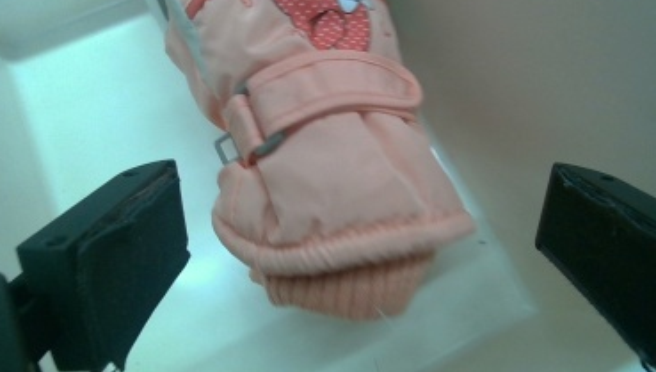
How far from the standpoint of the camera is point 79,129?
217 mm

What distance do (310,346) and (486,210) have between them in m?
0.116

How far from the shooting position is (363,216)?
11.8 centimetres

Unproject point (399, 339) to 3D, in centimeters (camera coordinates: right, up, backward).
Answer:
(3.6, -7.6, -19.1)

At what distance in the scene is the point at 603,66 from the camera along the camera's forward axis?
13.1cm

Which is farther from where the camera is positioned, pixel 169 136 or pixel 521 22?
pixel 169 136

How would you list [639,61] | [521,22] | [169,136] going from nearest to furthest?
[639,61] < [521,22] < [169,136]

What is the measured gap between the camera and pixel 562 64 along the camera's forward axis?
143 millimetres

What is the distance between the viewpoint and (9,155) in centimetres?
19.8

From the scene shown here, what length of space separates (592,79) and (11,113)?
0.276m

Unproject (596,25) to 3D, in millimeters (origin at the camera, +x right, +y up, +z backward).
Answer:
(91, 54, -128)

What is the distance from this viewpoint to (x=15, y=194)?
0.191 meters

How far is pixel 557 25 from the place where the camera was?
0.140 metres

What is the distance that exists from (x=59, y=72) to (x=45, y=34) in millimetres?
25

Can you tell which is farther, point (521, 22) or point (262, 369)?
point (262, 369)

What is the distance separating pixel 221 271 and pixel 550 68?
17.4 centimetres

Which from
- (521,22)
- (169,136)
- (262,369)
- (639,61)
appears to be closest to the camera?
(639,61)

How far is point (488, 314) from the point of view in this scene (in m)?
0.195

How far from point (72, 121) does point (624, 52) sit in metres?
0.259

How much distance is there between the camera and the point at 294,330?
0.191 m

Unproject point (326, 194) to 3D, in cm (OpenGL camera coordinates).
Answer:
(0.0, -0.3, -11.9)

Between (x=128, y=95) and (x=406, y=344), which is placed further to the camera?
(x=128, y=95)

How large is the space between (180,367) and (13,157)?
137 millimetres
